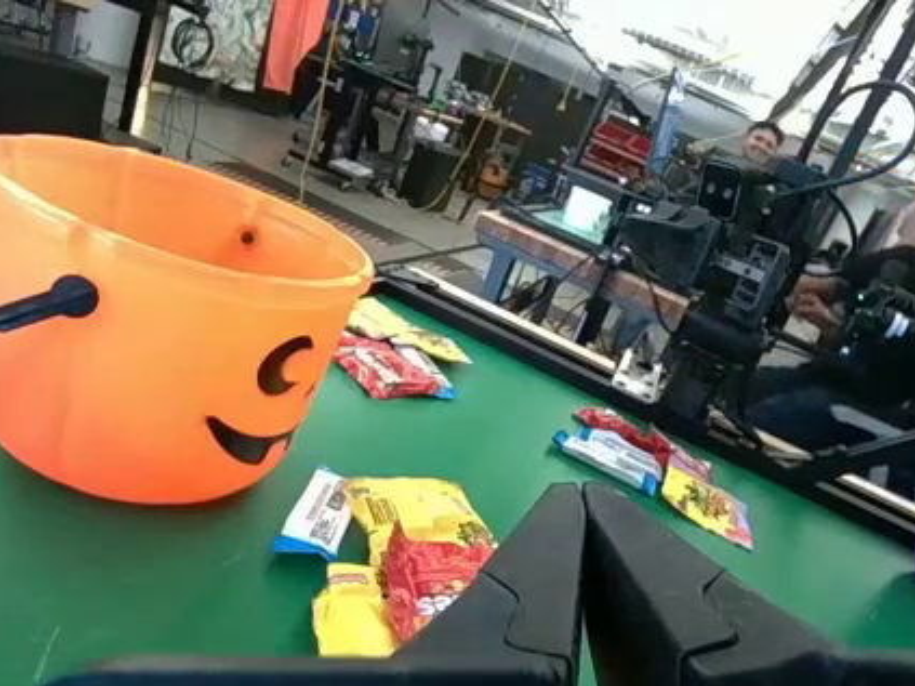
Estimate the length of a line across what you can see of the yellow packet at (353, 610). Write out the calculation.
Real size ~ 3.2 cm
Edge pixels: (312, 610), (383, 610)
Size in the image = 383 - 312 = 71 px
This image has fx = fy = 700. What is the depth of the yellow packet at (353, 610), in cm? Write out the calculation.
Depth = focal length * real size / size in the image = 700 * 3.2 / 71 = 31.5 cm
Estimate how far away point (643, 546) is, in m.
0.081
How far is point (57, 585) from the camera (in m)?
0.276
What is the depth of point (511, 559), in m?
0.077
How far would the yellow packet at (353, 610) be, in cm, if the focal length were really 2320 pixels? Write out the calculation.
Depth = focal length * real size / size in the image = 2320 * 3.2 / 71 = 104.6 cm
